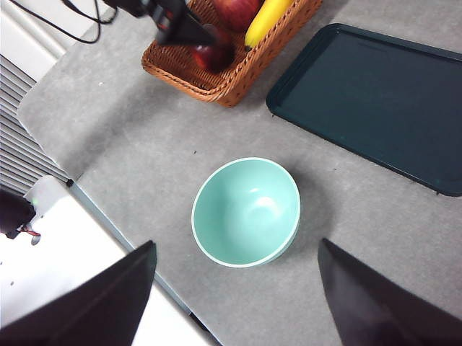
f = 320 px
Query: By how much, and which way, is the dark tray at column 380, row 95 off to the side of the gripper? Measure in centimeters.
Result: My estimate is 17.2 centimeters right.
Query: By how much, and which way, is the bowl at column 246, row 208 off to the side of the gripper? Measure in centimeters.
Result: My estimate is 1.1 centimeters right.
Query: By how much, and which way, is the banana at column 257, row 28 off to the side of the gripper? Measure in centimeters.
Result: My estimate is 2.8 centimeters right.
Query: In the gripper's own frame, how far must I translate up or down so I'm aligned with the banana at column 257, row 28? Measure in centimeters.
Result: It's 9.4 centimeters up in the gripper's frame.
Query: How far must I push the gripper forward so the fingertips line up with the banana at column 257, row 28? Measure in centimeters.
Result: Something like 38.9 centimeters.
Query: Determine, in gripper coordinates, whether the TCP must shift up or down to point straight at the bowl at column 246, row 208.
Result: You'd move down.
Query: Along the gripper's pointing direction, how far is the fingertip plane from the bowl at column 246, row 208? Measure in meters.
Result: 0.244 meters from the fingertips.
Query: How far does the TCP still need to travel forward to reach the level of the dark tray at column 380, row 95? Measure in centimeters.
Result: 29.3 centimeters in the pointing direction.
